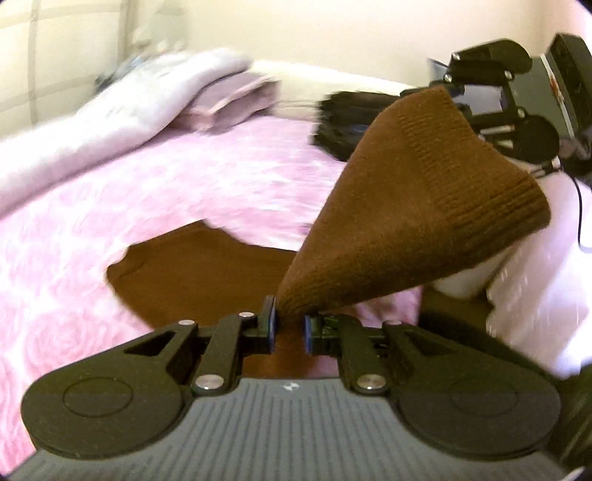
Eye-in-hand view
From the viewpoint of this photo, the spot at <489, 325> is 32.2 inches away.
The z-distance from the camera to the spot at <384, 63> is 44.1 inches.
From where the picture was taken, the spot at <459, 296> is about 39.8 inches away.
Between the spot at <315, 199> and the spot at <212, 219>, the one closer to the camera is the spot at <212, 219>.
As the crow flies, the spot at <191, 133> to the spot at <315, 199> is 24.1 inches.
